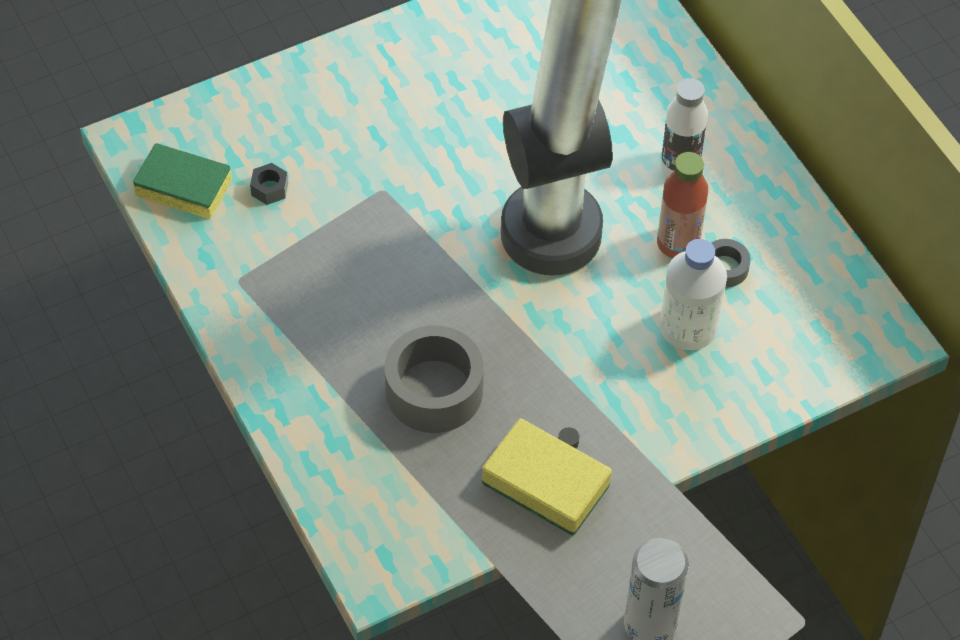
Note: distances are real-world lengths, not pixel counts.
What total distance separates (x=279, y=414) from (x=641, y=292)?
41.5 cm

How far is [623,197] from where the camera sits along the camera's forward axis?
256.4cm

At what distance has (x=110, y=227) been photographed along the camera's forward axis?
3383 millimetres

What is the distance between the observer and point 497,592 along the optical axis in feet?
10.029

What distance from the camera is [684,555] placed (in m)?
2.163

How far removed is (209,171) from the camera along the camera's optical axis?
2544 mm

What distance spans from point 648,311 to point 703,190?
5.73 inches

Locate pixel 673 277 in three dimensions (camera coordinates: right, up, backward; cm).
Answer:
(20.0, 4.4, -237.8)

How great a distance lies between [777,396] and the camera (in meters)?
2.420

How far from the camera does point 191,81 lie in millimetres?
3540

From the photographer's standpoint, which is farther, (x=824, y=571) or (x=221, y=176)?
(x=824, y=571)

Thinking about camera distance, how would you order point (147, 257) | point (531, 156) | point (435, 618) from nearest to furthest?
1. point (531, 156)
2. point (147, 257)
3. point (435, 618)

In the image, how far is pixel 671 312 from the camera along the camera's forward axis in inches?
94.95

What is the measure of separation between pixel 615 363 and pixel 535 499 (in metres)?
0.206

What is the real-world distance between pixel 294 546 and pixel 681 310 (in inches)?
35.07

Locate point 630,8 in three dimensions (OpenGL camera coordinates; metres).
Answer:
(0.178, 0.368, -2.720)

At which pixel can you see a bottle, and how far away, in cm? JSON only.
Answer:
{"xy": [693, 297], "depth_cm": 237.1}

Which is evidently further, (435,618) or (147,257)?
(435,618)

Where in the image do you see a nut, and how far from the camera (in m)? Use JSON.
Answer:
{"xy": [272, 191], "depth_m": 2.537}
